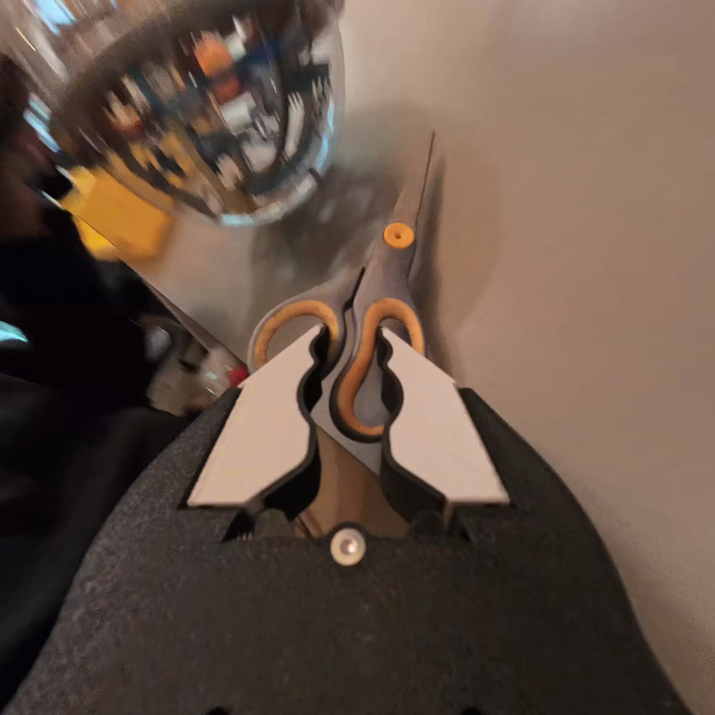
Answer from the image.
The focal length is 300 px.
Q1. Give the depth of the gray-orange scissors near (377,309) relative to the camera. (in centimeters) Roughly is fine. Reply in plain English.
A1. From where the picture was taken, the gray-orange scissors near (377,309) is about 14 cm away.

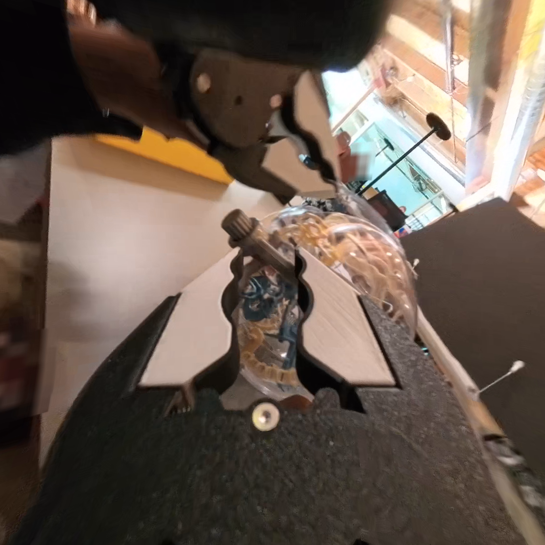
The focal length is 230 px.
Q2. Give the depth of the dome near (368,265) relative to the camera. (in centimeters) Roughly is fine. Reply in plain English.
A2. From where the picture was taken, the dome near (368,265) is about 16 cm away.

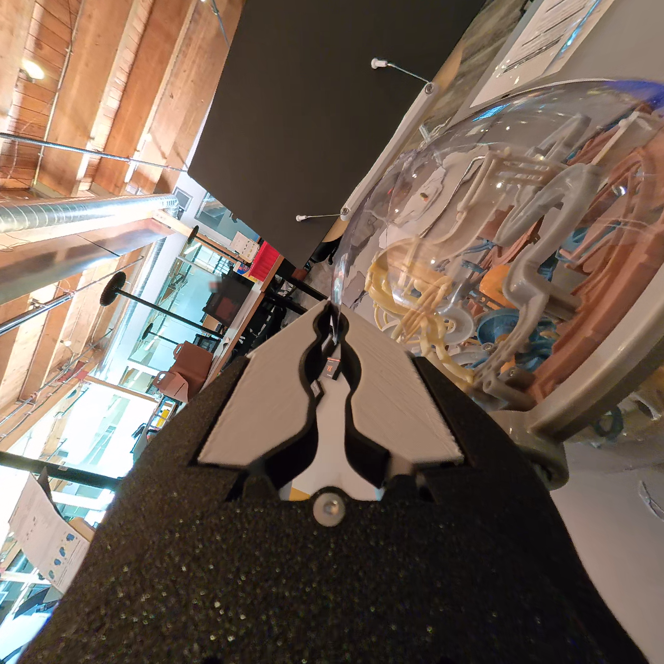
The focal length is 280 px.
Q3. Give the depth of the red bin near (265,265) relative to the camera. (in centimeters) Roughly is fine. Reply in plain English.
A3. From where the picture was taken, the red bin near (265,265) is about 181 cm away.

